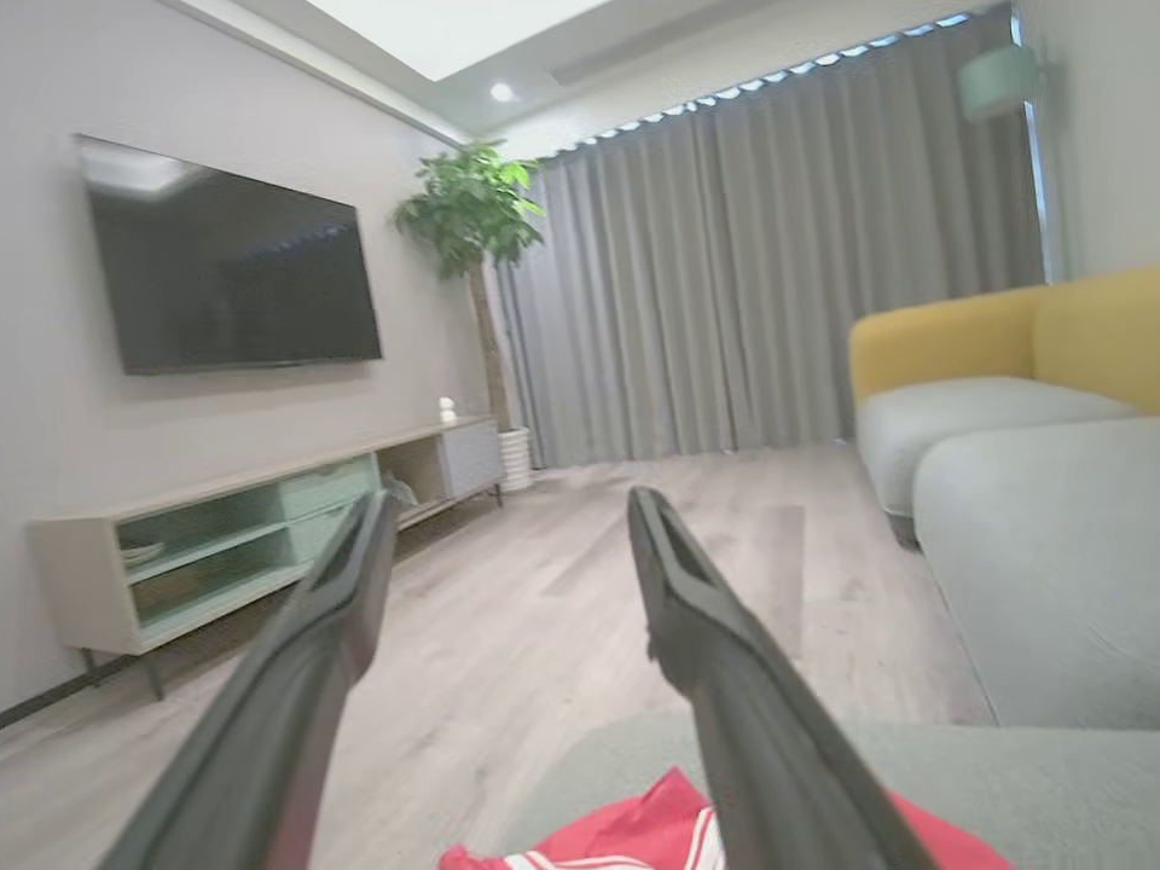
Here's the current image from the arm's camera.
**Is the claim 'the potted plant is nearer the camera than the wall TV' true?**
no

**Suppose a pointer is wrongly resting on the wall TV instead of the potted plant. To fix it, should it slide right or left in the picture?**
right

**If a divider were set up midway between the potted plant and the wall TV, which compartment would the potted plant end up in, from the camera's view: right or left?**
right

